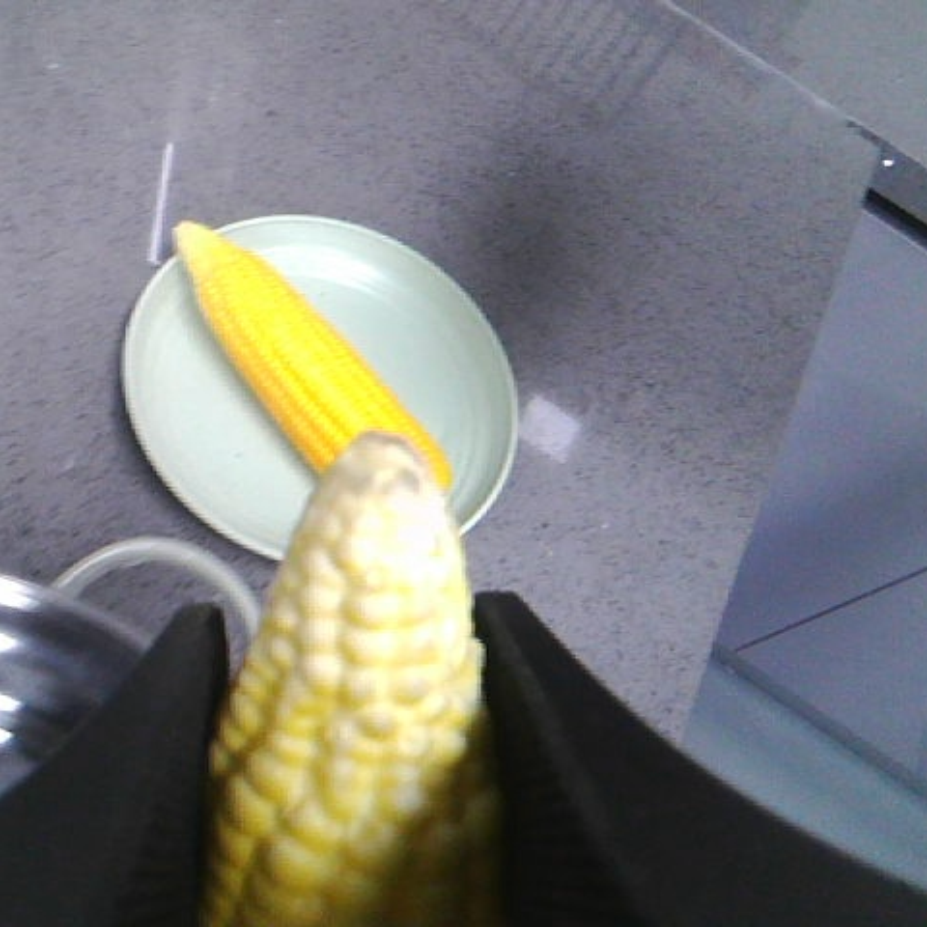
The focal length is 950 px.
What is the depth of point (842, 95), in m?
0.775
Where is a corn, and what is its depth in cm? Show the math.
Position in the image: (304, 371)
Endpoints: (261, 400), (338, 333)
Apparent span = sqrt((338 - 261)^2 + (400 - 333)^2) = 102 px
Physical span ≈ 4.7 cm
Distance = focal length * physical span / apparent span = 950 * 4.7 / 102 = 43.8 cm
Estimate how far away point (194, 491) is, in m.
0.414
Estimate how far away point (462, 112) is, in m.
0.622
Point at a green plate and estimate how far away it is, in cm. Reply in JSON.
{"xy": [209, 439], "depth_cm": 44.0}
